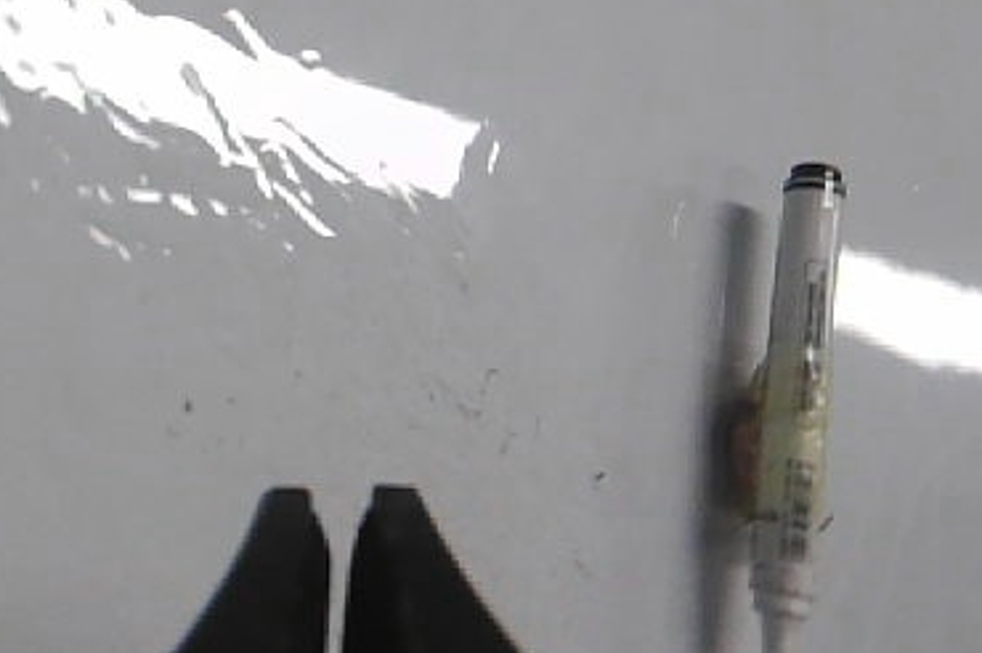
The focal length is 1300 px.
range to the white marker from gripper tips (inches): 8.8
